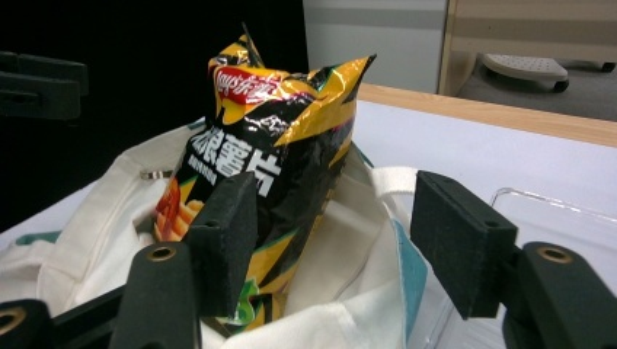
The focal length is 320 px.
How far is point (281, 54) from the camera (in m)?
1.512
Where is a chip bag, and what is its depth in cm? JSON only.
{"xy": [277, 133], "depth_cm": 18.8}
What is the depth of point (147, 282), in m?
0.063
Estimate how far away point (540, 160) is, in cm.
32.5
